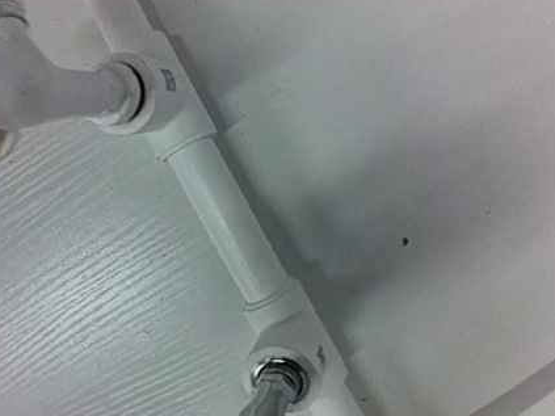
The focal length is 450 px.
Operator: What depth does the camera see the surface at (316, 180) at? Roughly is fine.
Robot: 26 centimeters
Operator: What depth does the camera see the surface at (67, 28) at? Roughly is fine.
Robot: 24 centimeters
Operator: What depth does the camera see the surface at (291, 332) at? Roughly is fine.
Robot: 22 centimeters
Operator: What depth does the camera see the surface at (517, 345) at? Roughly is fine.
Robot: 27 centimeters
